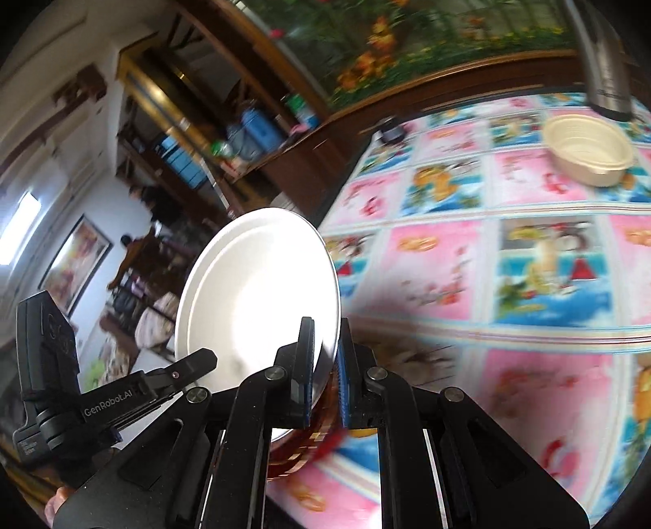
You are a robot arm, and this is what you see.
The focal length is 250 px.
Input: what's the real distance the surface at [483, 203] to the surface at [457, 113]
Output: Roughly 34 cm in a straight line.
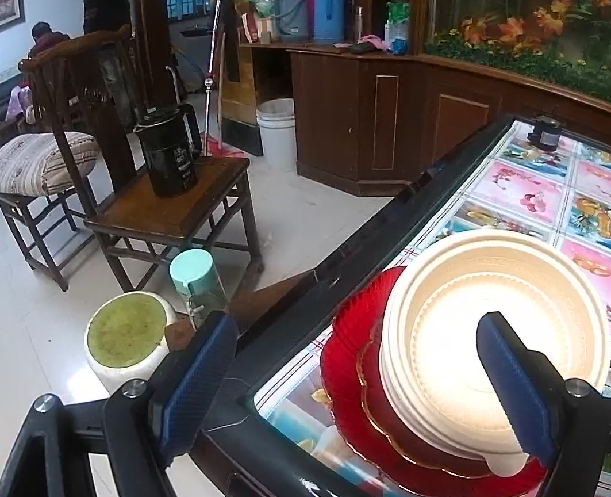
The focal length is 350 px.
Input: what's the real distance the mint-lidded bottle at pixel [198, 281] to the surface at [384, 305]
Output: Roughly 27 cm in a straight line.
